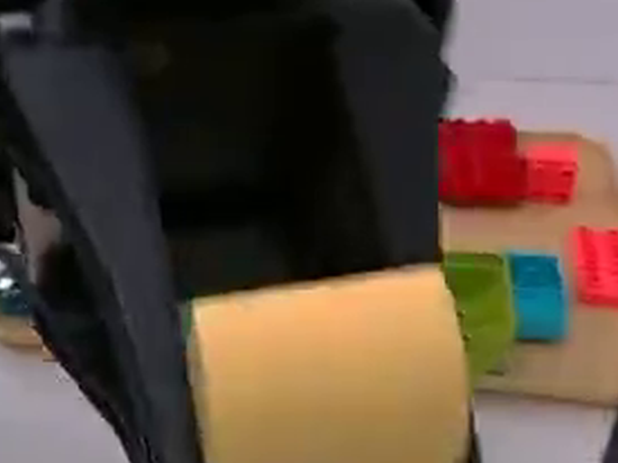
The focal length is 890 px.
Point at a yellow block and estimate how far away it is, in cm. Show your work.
Location: (329, 385)
Edges: (202, 450), (465, 417)
Size in pixels = √((465 − 202)² + (450 − 417)²) = 265 px
Real size ≈ 3.1 cm
Distance = focal length × real size ÷ size in pixels = 890 × 3.1 ÷ 265 = 10.4 cm
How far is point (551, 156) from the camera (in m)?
0.581
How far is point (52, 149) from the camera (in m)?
0.134
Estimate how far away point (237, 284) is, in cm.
18.5
